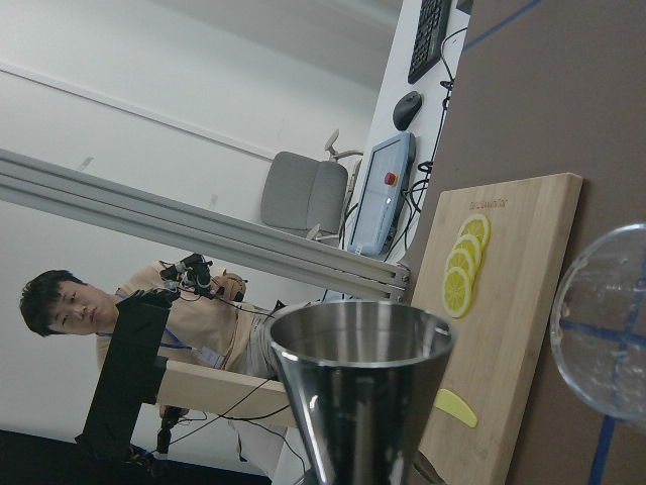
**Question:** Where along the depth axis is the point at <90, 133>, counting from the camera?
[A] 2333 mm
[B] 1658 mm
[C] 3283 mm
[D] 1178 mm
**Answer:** [A] 2333 mm

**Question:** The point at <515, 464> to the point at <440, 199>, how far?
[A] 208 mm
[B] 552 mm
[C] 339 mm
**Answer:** [C] 339 mm

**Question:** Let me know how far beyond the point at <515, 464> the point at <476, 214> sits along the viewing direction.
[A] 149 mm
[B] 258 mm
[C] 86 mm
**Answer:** [A] 149 mm

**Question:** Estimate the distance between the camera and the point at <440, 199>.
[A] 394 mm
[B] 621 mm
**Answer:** [B] 621 mm

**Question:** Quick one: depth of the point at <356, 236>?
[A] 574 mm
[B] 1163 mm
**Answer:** [B] 1163 mm

